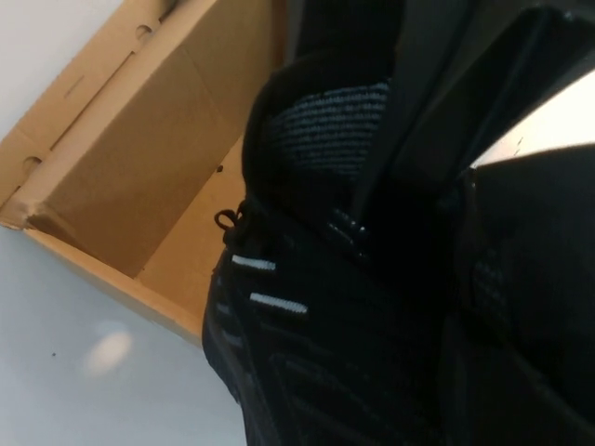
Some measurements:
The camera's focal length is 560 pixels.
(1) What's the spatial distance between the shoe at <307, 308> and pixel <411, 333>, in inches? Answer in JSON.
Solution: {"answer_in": 1.2}
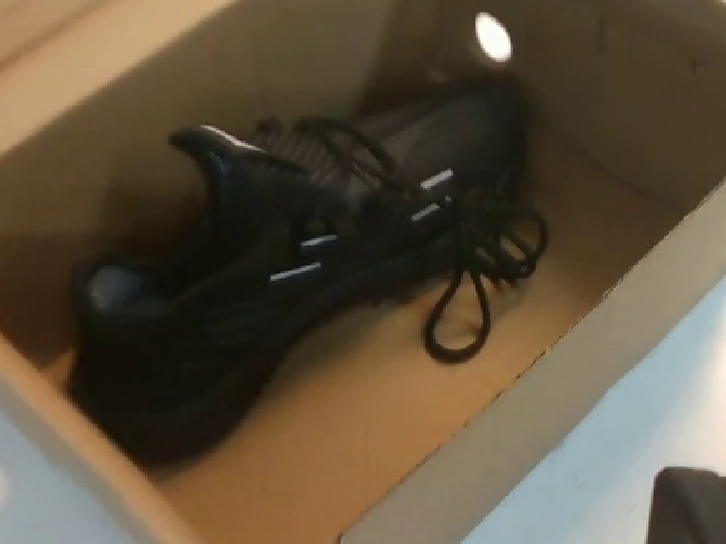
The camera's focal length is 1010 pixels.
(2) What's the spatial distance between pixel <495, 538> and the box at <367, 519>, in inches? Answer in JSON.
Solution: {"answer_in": 5.6}
